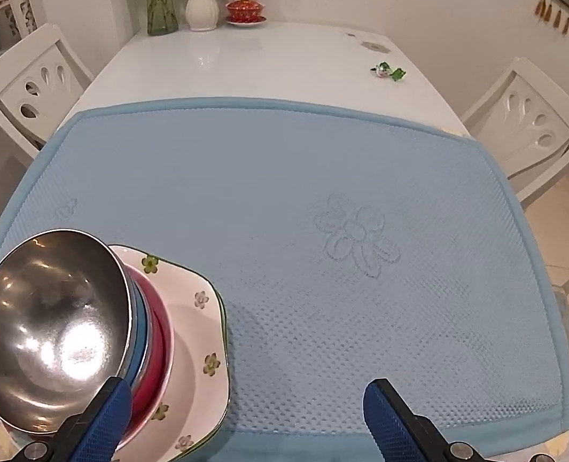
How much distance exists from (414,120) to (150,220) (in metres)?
0.482

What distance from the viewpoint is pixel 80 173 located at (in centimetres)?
38.4

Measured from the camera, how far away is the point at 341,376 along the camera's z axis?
25.7 centimetres

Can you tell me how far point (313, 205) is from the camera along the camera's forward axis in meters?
0.373

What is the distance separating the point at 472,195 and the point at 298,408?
1.256ft

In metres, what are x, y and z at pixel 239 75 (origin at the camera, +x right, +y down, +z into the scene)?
(-0.078, -0.311, 0.595)

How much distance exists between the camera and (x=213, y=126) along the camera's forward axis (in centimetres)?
45.6

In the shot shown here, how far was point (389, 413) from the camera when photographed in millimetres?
87

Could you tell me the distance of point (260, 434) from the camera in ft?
0.719

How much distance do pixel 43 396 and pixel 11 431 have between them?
0.109 ft

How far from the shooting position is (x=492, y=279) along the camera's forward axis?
0.339 meters

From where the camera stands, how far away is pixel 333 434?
22.4cm

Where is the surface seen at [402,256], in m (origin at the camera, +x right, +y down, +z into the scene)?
(0.129, 0.024, 0.343)

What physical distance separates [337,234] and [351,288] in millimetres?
65

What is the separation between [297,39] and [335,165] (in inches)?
22.06

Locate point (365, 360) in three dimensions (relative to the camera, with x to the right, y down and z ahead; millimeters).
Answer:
(74, 110, 268)

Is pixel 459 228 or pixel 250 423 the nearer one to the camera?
pixel 250 423

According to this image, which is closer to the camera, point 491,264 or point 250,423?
point 250,423

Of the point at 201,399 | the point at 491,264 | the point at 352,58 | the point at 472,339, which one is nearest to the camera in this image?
the point at 201,399

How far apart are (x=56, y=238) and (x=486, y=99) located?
106.0 cm

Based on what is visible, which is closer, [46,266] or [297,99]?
[46,266]

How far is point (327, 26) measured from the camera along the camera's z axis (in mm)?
905

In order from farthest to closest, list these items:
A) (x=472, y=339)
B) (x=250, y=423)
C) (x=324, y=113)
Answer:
1. (x=324, y=113)
2. (x=472, y=339)
3. (x=250, y=423)
